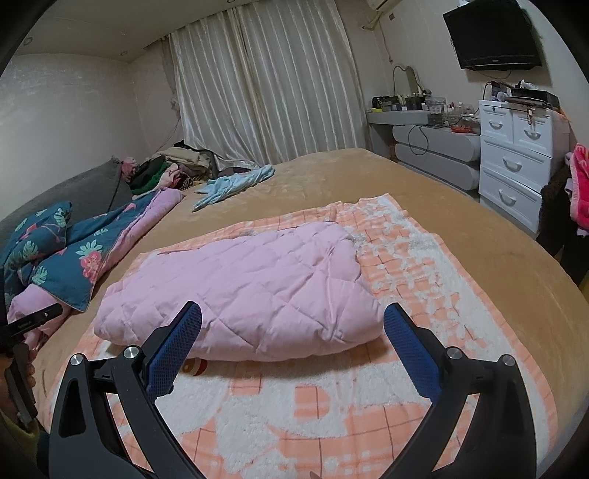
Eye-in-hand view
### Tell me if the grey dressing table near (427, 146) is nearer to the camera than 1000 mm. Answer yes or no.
No.

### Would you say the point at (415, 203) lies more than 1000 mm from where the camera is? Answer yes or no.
No.

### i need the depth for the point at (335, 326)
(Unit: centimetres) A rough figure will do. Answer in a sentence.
Measured from the camera, the point at (335, 326) is 25 cm away.

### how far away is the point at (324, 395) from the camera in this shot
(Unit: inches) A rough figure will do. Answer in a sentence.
Relative to the camera, the point at (324, 395) sits at a depth of 9 in.

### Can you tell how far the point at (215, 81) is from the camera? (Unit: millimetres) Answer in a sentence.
From where the picture was taken, the point at (215, 81) is about 2115 mm away.

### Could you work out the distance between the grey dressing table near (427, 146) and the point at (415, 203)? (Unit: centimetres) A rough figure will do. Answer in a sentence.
The estimated distance from the point at (415, 203) to the grey dressing table near (427, 146) is 126 cm.

